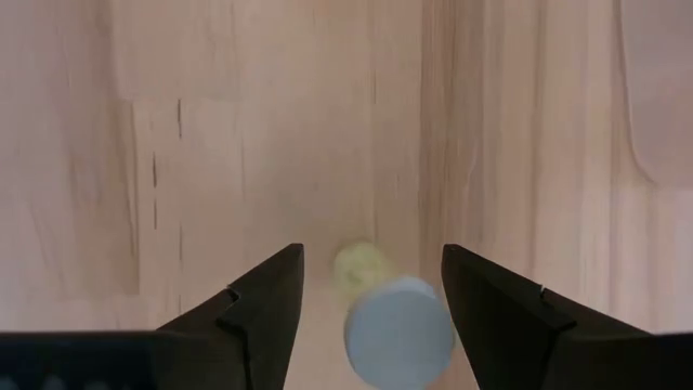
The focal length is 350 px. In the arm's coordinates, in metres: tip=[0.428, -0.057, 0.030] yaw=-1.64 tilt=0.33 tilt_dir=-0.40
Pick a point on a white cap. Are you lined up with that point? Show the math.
White cap: pixel (397, 332)
Where the gripper would land: (380, 256)
Gap right in the image ≈ -0.001 m
Gap up in the image ≈ -0.011 m
Image right, in the arm's axes = (cos(yaw), sin(yaw)) = (cos(-1.64), sin(-1.64)) = (-0.069, -0.998)
Image up, in the arm's axes = (-sin(yaw), cos(yaw)) = (0.998, -0.069)
Move = gap right × image right + gap up × image up = -0.001 × (-0.069, -0.998) + (-0.011) × (0.998, -0.069) = (-0.011, 0.002) m
Goal = tip + move = (0.428, -0.057) + (-0.011, 0.002) = (0.417, -0.055) m
Distance to move = √((-0.011)² + 0.002²) = 0.011 m
Lined up (within 0.02 m)? 0.011 < 0.02, so yes
